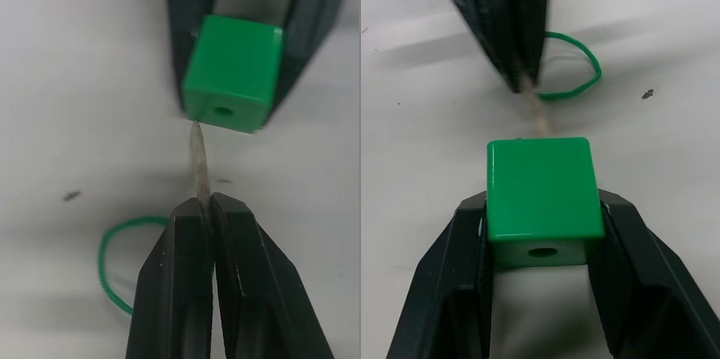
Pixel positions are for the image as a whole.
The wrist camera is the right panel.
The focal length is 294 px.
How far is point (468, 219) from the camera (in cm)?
7.4
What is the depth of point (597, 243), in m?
0.07
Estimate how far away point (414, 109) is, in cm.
12.6
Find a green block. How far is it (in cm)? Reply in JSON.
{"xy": [543, 196], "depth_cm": 6.8}
